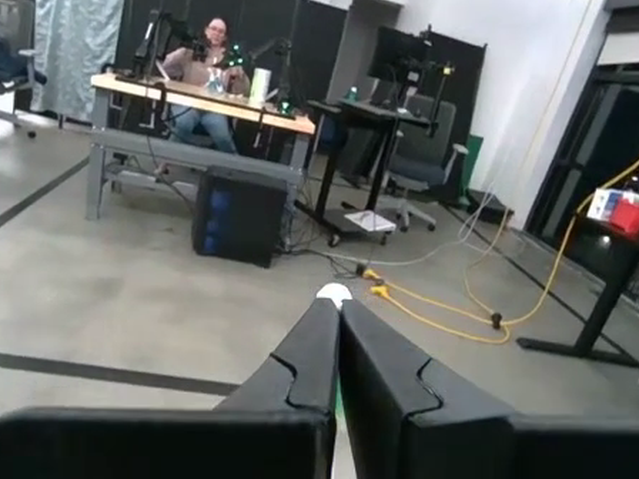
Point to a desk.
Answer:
(204, 84)

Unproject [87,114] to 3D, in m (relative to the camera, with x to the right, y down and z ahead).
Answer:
(-2.301, -1.237, 4.412)

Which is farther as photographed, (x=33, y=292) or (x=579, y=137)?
(x=579, y=137)

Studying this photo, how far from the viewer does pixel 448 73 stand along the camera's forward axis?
319.2cm

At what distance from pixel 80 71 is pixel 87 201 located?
2318 millimetres

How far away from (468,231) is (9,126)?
4.420 m

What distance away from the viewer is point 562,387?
7.653 ft

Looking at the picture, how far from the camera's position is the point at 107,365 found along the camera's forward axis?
1.604m

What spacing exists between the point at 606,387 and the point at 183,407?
7.052ft

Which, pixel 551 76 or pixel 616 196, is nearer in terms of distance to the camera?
pixel 616 196

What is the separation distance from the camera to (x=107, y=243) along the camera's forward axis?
246.4 centimetres

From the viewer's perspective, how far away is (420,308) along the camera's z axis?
2734mm

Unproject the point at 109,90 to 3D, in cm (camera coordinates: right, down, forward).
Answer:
(-113.2, -80.0, 239.6)

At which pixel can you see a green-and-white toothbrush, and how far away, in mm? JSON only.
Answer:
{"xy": [333, 300], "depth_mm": 105}

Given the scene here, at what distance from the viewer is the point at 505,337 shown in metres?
2.689

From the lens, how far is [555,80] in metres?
4.706

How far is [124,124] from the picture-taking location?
264.5cm

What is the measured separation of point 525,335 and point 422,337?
73.5 cm

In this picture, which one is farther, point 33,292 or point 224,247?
point 224,247
